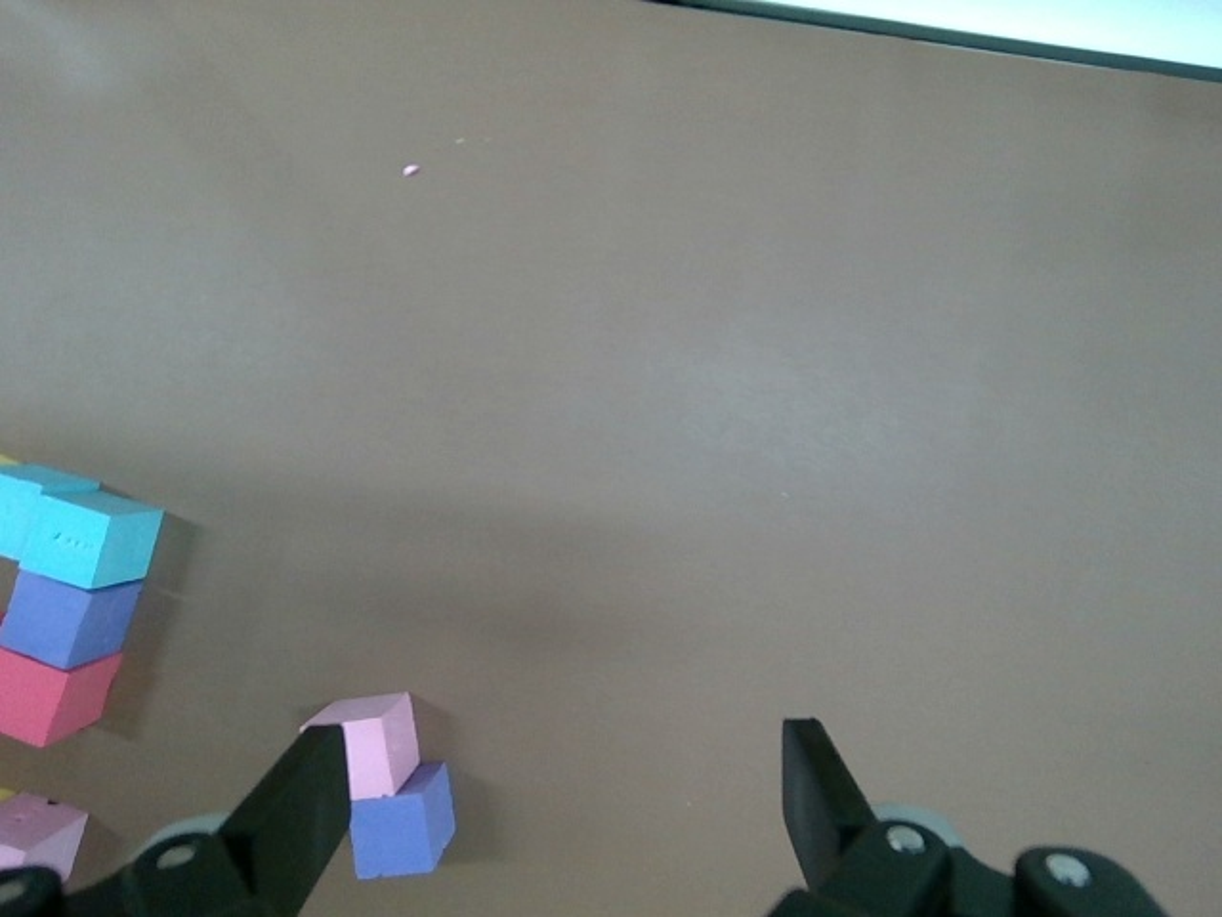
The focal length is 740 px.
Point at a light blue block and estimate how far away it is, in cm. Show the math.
Pixel: (90, 539)
Edge pixels: (78, 585), (106, 493)
Apparent span = √((106 − 78)² + (585 − 493)²) = 96 px
Real span ≈ 7.5 cm
Distance = focal length × real span ÷ apparent span = 740 × 7.5 ÷ 96 = 57.8 cm
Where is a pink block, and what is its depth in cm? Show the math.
Pixel: (379, 725)
Edge pixels: (356, 700), (368, 797)
Apparent span = √((368 − 356)² + (797 − 700)²) = 98 px
Real span ≈ 7.3 cm
Distance = focal length × real span ÷ apparent span = 740 × 7.3 ÷ 98 = 55.1 cm
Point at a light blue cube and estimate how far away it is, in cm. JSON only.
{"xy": [405, 830], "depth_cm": 53.4}
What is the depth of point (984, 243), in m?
0.560
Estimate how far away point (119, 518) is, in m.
0.556
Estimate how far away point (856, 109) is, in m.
0.563
